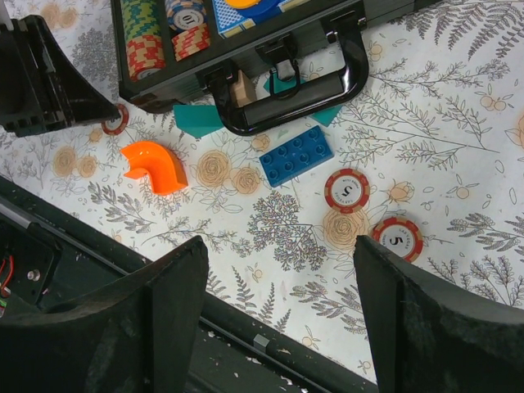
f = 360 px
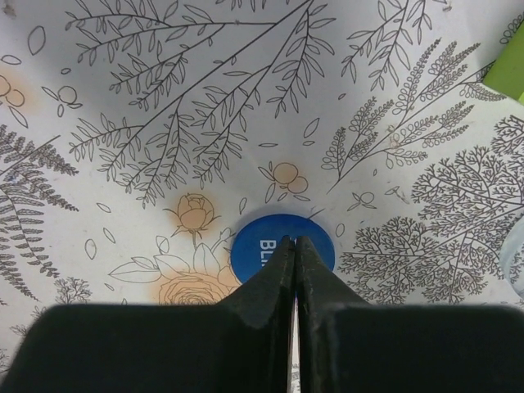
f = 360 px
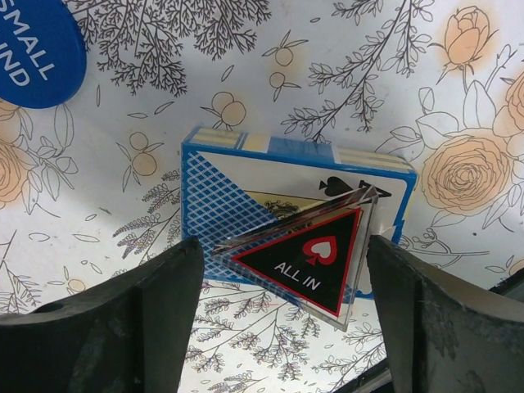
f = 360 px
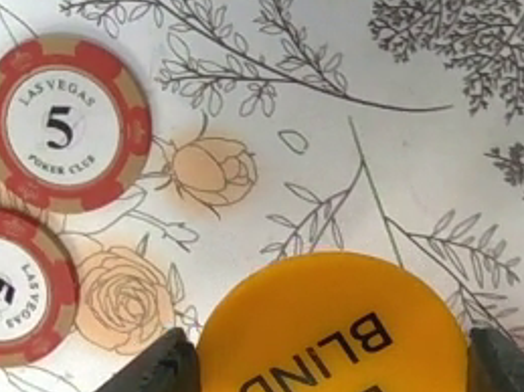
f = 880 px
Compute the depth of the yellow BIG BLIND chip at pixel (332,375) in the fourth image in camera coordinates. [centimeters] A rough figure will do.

14 centimeters

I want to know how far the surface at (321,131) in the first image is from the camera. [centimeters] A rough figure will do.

32 centimeters

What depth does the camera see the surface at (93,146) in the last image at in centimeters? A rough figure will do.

20 centimeters

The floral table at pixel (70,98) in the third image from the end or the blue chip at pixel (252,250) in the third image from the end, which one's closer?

the floral table

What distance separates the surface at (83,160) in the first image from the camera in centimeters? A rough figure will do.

44 centimeters

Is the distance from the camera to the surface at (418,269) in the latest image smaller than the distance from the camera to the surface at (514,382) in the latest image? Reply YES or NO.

NO

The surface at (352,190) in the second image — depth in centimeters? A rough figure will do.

15 centimeters

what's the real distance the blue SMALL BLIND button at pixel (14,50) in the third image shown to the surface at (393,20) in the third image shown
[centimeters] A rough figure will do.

14 centimeters

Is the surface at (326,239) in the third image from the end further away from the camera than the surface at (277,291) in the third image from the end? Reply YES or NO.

YES

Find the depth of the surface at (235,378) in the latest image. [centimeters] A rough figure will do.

15 centimeters

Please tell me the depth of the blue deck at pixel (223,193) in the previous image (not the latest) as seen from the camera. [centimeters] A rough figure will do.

14 centimeters

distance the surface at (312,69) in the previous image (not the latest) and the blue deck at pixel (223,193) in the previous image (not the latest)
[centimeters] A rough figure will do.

6 centimeters

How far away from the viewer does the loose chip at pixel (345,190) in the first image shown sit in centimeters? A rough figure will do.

31 centimeters

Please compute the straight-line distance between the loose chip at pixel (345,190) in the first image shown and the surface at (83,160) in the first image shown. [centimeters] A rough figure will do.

32 centimeters

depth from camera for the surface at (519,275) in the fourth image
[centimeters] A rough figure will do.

20 centimeters

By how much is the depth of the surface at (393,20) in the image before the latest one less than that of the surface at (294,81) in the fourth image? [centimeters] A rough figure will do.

7 centimeters

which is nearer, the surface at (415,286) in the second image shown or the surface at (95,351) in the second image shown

the surface at (95,351) in the second image shown

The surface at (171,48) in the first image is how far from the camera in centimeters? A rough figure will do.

34 centimeters

